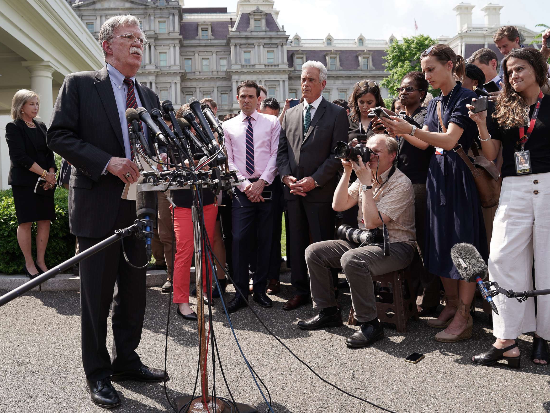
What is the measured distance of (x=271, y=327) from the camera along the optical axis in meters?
4.52

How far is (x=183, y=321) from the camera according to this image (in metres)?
4.69

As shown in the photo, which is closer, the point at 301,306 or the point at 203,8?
the point at 301,306

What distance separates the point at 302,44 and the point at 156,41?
16.8m

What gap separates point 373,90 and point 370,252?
224cm

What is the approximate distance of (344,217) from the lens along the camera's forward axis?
17.7ft

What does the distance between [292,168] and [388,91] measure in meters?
38.7

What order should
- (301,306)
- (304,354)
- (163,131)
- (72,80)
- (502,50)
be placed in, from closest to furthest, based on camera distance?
1. (163,131)
2. (72,80)
3. (304,354)
4. (301,306)
5. (502,50)

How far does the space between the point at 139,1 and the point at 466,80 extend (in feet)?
175

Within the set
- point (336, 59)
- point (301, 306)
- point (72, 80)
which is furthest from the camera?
point (336, 59)

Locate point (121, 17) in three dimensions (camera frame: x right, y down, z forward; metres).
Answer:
(-0.98, -1.20, 3.09)

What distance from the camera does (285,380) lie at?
10.8 ft

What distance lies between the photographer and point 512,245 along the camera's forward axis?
3548 millimetres

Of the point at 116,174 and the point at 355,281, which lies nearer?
the point at 116,174

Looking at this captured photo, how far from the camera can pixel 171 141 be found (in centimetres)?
261

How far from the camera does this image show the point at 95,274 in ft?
10.2

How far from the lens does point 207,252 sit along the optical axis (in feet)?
10.1

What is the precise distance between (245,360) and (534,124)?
2.68 m

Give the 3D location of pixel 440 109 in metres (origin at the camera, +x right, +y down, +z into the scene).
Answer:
(1.43, -0.84, 4.19)

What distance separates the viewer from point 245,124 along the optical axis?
18.3 feet

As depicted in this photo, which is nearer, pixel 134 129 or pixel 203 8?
pixel 134 129

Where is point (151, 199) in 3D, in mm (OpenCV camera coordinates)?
(-608, -33, 2381)

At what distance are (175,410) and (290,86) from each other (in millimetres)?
53357
